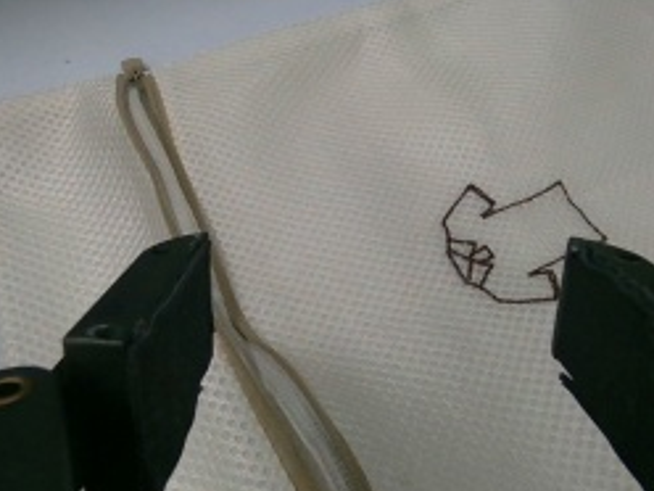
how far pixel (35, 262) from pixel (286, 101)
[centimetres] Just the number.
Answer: 12.7
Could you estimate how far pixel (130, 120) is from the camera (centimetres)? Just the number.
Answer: 25.0
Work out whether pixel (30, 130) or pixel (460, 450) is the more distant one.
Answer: pixel (30, 130)
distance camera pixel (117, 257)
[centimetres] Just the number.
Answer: 21.7
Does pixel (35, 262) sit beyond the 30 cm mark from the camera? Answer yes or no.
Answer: no
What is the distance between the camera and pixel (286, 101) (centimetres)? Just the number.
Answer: 26.5
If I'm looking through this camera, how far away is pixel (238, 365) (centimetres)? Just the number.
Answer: 19.6
